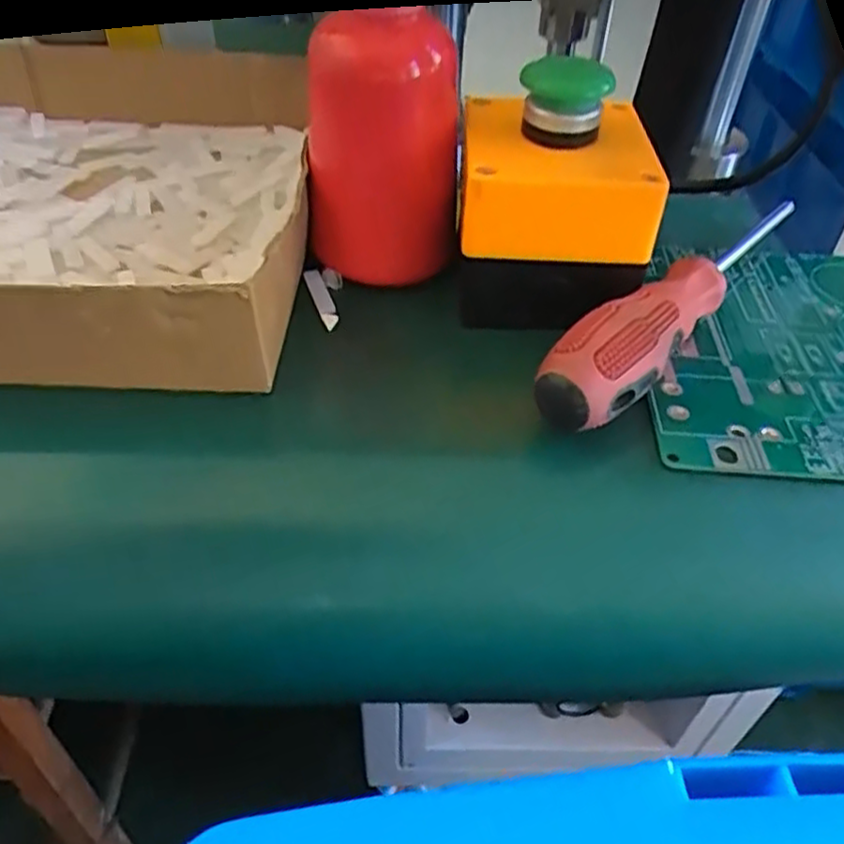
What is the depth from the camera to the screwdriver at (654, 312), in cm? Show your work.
Edges: (543, 417), (791, 200)
True span across the view ≈ 13.0 cm
Apparent span = √((791 − 543)² + (417 − 200)²) = 330 px
Focal length ≈ 730 px
Depth = focal length × true span ÷ apparent span = 730 × 13.0 ÷ 330 = 28.8 cm
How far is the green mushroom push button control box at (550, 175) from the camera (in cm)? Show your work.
Edges: (558, 54), (558, 329)
True span across the view ≈ 10.7 cm
Apparent span = 329 − 54 = 275 px
Depth = focal length × true span ÷ apparent span = 730 × 10.7 ÷ 275 = 28.4 cm
